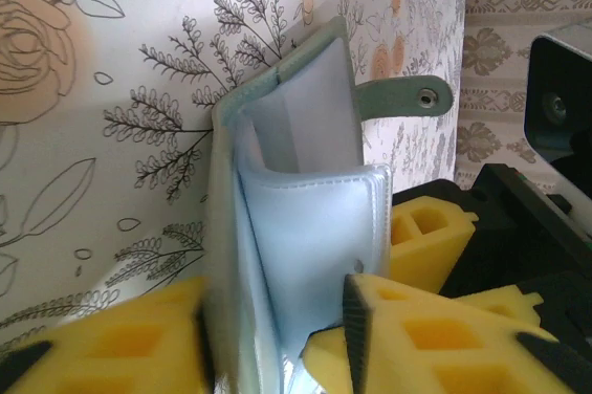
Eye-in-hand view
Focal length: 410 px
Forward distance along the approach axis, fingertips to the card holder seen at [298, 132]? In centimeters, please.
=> 5.7 centimeters
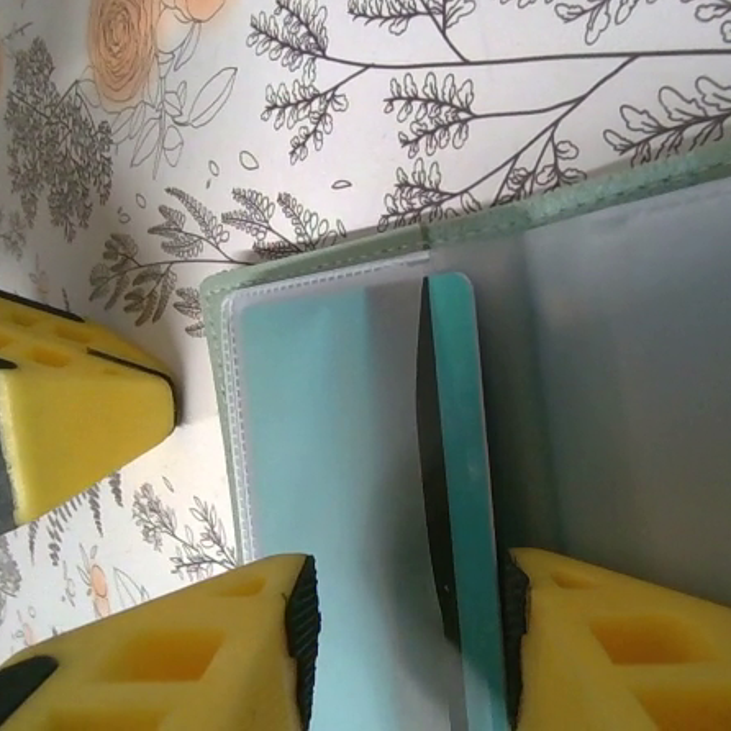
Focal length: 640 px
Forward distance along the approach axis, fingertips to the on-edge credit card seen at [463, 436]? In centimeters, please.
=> 1.0 centimeters
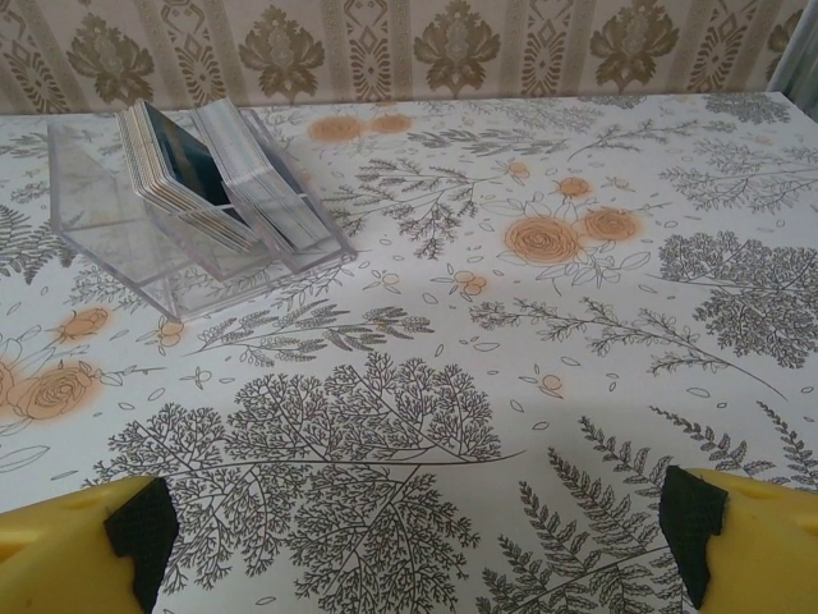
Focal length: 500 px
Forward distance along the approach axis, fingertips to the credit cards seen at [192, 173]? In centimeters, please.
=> 16.2 centimeters
